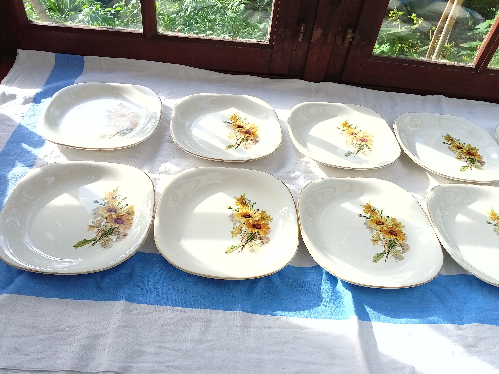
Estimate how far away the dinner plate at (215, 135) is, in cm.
86.9
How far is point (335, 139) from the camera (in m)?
0.876
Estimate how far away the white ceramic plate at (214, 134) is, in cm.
86.9
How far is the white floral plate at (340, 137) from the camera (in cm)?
88.9
